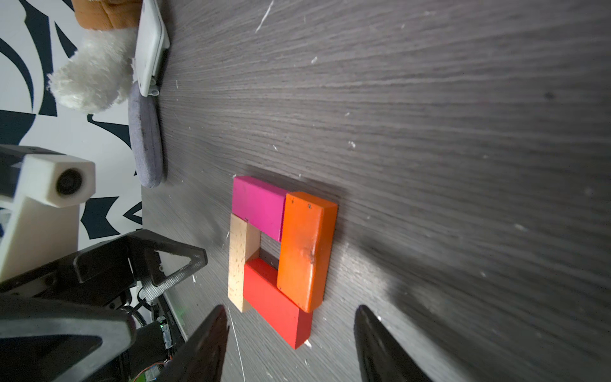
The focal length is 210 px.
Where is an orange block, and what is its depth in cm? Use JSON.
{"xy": [310, 214], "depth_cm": 11.5}
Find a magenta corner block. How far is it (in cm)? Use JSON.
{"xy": [257, 204], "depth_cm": 14.9}
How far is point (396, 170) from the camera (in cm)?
9.6
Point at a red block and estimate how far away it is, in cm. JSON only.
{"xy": [283, 314], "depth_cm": 13.8}
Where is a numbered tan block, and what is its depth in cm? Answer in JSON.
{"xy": [245, 235], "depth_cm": 16.6}
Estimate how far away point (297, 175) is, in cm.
14.0
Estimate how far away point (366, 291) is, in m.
0.11
